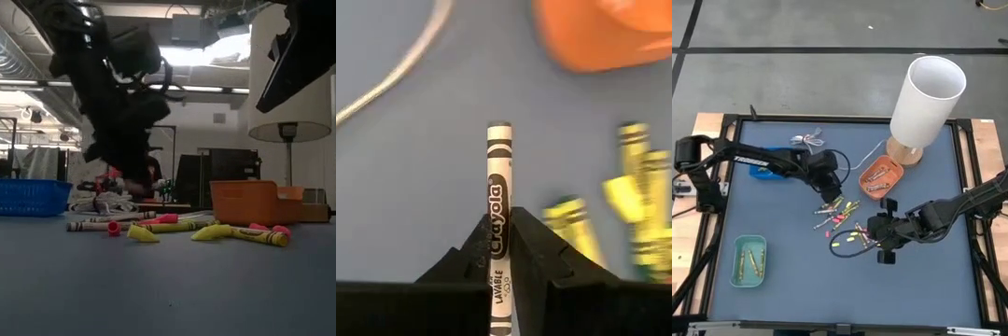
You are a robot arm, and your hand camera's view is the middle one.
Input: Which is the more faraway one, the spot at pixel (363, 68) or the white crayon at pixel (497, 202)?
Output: spot at pixel (363, 68)
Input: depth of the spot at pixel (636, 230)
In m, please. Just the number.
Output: 0.177
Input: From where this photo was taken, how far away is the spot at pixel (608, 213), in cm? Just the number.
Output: 17.9
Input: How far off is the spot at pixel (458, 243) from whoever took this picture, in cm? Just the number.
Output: 15.2
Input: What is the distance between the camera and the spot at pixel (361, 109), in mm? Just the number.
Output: 147
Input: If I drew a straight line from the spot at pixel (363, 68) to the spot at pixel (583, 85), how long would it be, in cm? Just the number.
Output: 12.5
